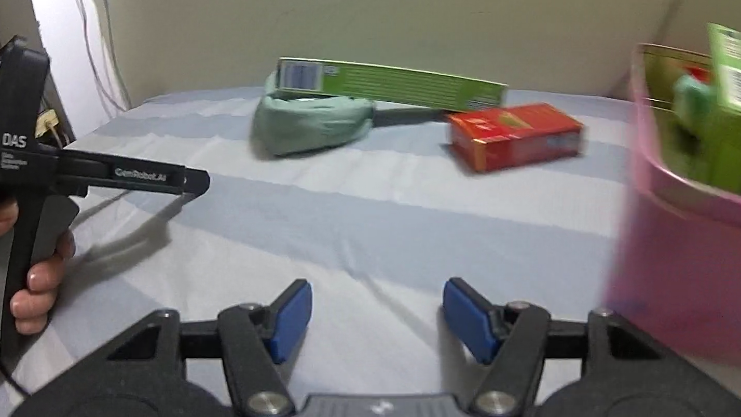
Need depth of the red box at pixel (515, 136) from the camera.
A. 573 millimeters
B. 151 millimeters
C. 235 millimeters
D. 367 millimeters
C.

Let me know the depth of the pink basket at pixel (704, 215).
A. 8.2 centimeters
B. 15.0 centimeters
A.

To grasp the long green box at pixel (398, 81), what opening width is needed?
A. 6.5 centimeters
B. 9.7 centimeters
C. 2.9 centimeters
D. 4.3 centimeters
C.

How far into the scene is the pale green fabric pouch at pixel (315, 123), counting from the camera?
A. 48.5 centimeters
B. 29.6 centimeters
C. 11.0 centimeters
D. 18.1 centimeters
B.

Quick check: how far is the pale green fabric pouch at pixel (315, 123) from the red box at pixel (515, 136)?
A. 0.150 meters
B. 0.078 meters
A.

